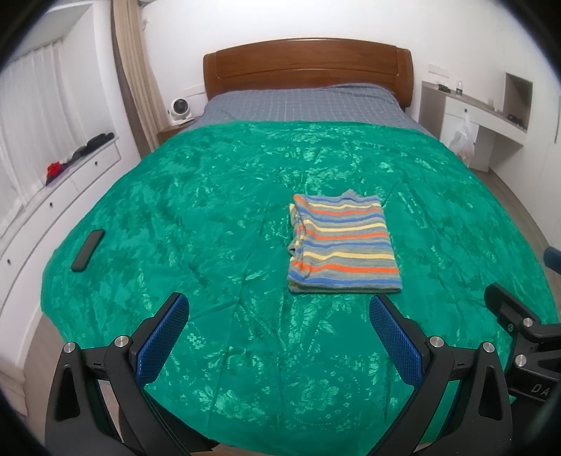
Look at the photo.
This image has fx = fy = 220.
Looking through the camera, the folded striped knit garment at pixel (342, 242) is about 0.375 m away.
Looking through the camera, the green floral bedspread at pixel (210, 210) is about 0.508 m away.
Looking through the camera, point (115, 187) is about 0.719 m away.
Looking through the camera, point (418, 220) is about 0.424 m away.
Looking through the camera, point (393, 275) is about 0.309 m away.
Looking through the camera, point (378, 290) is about 0.304 m away.
